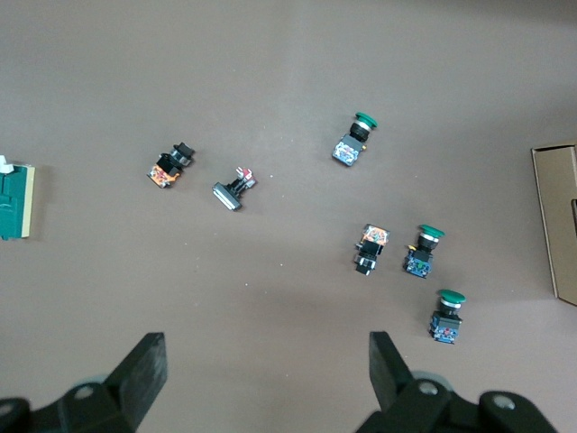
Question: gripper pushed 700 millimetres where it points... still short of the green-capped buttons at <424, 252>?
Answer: No

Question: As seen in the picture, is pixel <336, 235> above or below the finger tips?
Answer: Above

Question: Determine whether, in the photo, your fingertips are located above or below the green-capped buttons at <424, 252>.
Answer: Below

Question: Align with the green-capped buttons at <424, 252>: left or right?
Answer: right

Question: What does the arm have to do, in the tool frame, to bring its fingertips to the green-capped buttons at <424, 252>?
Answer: 221 millimetres right, 37 millimetres down and 372 millimetres forward

